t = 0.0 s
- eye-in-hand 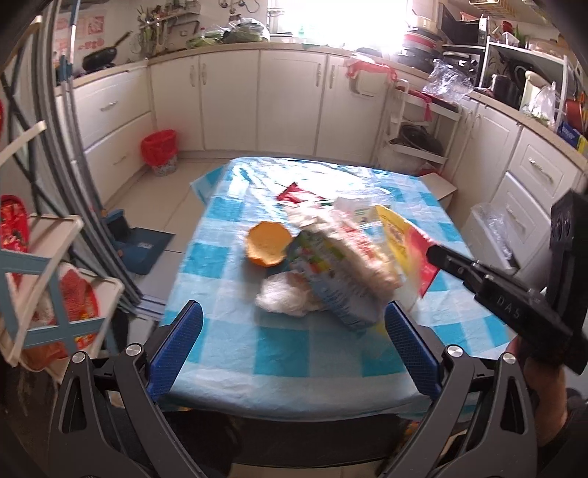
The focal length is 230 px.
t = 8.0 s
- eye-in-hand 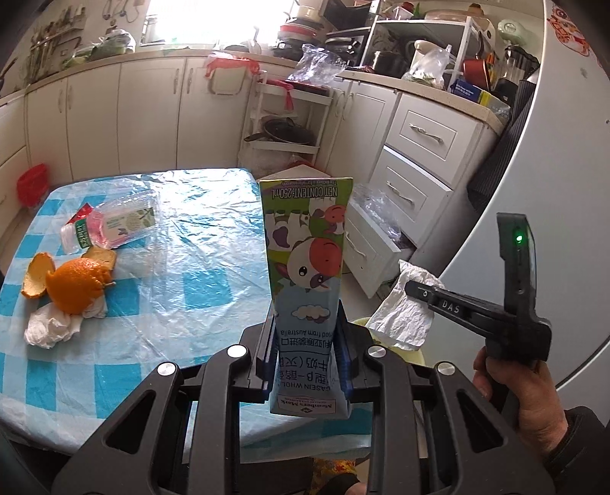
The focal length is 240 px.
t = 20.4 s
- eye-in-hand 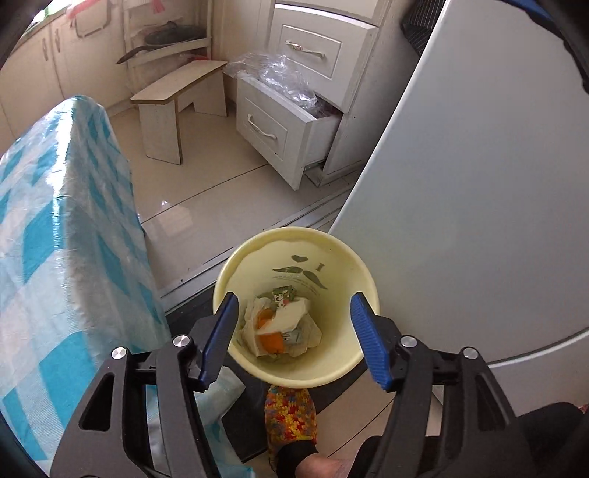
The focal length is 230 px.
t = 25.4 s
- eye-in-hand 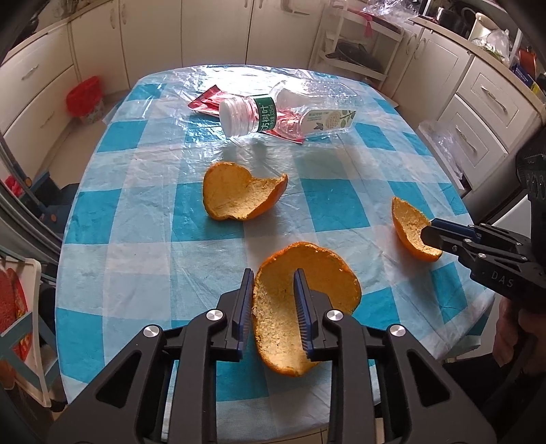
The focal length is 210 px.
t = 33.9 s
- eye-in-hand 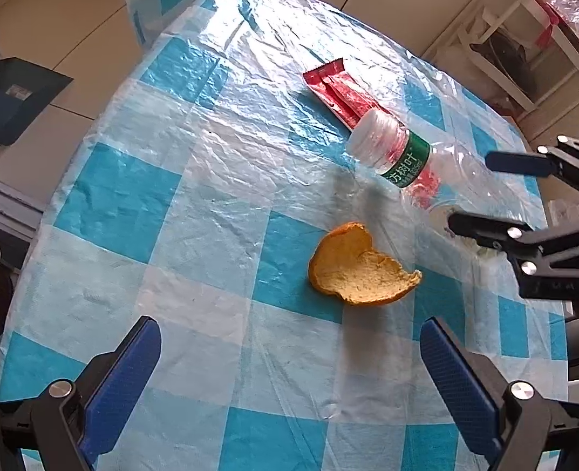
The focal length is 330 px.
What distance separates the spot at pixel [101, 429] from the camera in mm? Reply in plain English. I'd estimate 66 mm.
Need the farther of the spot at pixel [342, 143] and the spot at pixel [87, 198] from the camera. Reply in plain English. It's the spot at pixel [342, 143].
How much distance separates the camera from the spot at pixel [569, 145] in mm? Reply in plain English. Roughly 171 mm.
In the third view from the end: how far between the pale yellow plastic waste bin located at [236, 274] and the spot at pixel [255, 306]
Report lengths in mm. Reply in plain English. Estimated: 177 mm.
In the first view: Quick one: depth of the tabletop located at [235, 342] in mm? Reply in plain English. 218 mm or so.
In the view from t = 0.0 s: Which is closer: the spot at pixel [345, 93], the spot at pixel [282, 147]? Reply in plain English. The closer one is the spot at pixel [345, 93].
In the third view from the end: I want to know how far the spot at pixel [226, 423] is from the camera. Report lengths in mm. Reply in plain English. Approximately 356 mm.
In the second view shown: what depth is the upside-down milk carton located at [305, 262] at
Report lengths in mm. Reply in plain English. It's about 85 mm away.
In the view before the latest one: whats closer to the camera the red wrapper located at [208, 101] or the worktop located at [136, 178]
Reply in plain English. I'd say the worktop.
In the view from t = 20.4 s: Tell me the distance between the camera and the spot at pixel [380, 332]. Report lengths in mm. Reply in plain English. 80 mm.
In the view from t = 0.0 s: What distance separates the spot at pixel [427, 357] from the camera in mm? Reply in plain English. I'd estimate 64 mm.
